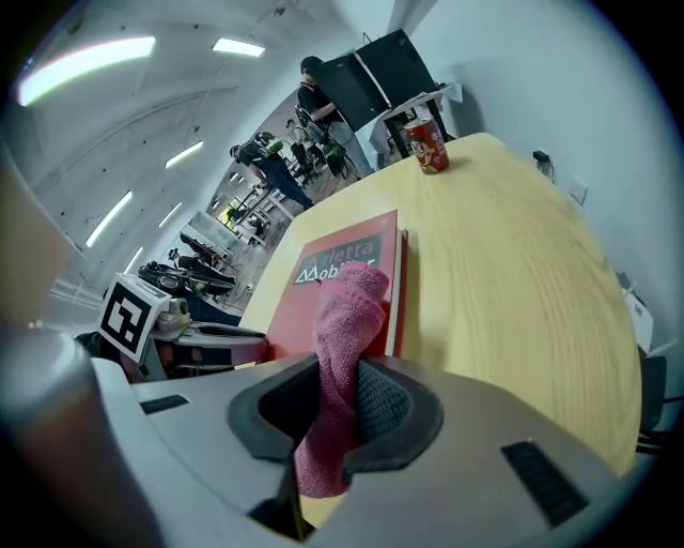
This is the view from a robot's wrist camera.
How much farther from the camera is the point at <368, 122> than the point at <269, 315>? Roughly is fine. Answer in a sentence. The point at <368, 122> sits 50cm further back.
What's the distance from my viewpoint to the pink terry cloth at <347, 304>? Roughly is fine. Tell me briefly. 10cm.
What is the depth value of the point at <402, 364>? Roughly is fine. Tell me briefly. 8cm.
